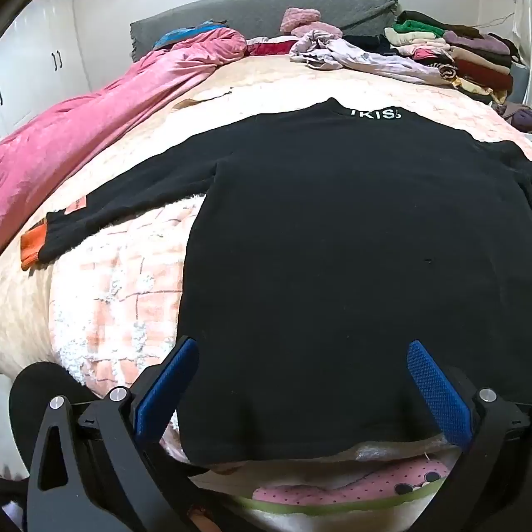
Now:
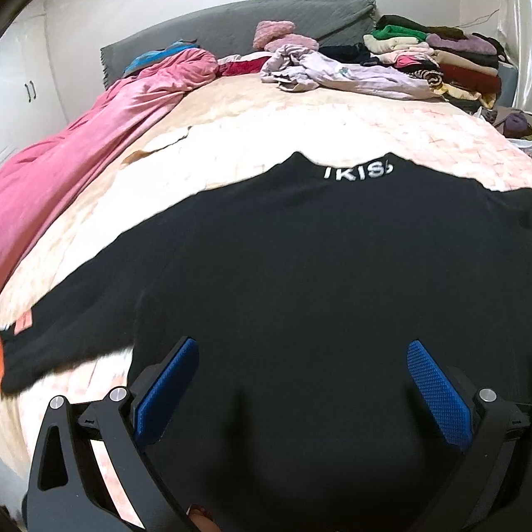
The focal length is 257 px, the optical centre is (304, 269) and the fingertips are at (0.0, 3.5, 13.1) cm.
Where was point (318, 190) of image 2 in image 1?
[346, 121]
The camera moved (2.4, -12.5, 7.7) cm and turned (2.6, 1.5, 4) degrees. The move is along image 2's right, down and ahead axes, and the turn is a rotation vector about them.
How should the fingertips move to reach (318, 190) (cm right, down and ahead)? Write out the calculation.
Same point in image 1: (346, 121)
Lens distortion: too large to triangulate
Depth ≈ 26.8 cm
Right of the camera ≈ 1.5 cm
Down from the camera ≈ -8.5 cm
Offset = (right, down, depth) - fingertips = (1.5, -8.5, 26.8) - (0.0, 3.5, 13.1) = (1.5, -12.0, 13.7) cm
If I closed now, would that point be between the fingertips? no
